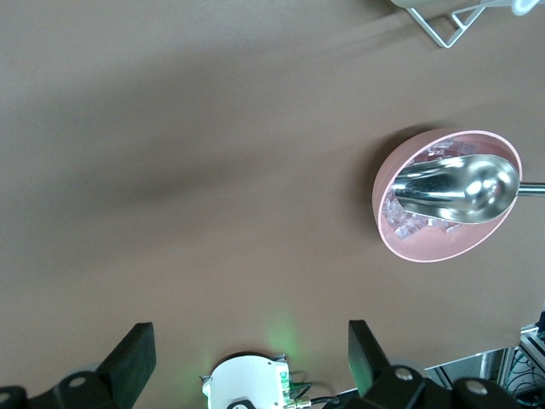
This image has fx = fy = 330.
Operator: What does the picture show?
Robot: A metal scoop rests over a pink bowl of clear, ice-like pieces on a plain tan surface, with dark gripper fingers and a white device at the bottom edge.
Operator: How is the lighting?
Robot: Fairly dim, with soft shadows
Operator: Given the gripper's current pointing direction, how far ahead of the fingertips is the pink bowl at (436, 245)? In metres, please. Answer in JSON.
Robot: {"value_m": 0.332}
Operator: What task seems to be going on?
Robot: It looks like scooping clear, ice-like pieces with a metal scoop.
